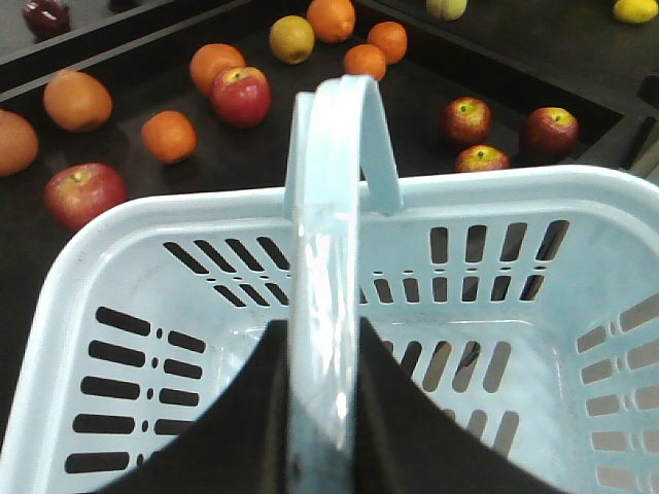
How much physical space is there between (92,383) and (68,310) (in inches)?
1.54

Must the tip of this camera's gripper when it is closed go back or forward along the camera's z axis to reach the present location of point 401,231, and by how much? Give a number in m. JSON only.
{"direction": "forward", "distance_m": 0.111}

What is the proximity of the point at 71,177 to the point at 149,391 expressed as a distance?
0.44 m

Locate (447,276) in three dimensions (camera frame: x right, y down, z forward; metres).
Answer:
(0.068, 0.028, 0.274)

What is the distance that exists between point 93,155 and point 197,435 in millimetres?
805

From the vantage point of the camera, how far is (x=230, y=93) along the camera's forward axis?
76.8 cm

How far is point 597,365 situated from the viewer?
262 mm

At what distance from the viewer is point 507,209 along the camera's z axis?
0.21 metres

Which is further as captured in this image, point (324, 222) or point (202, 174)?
point (202, 174)

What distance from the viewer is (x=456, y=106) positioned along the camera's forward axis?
72.7 centimetres

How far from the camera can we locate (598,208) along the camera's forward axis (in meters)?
0.20

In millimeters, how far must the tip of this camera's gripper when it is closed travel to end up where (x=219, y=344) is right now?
237

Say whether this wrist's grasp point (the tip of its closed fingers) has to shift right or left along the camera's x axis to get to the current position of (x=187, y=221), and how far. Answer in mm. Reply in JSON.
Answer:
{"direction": "left", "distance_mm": 63}

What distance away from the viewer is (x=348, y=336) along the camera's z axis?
0.310 ft

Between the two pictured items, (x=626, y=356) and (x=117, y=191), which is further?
(x=117, y=191)

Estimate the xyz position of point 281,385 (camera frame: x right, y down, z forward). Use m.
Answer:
(-0.007, 0.028, 0.088)

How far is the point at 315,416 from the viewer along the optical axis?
8.8cm

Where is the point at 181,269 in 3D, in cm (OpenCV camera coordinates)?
(-7.7, 2.4, 28.1)

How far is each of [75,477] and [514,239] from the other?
0.735 ft

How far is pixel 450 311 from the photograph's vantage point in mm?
317

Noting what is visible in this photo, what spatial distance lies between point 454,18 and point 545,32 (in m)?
0.17

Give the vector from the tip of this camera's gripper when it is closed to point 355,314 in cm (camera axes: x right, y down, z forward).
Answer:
(0.6, -1.3, -2.3)

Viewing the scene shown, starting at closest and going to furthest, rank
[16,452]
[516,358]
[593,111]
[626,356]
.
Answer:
[16,452], [626,356], [516,358], [593,111]

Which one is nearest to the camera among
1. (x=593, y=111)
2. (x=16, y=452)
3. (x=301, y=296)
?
(x=301, y=296)

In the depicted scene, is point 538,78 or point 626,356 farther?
point 538,78

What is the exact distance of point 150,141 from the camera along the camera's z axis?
726mm

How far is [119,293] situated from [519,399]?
0.752 feet
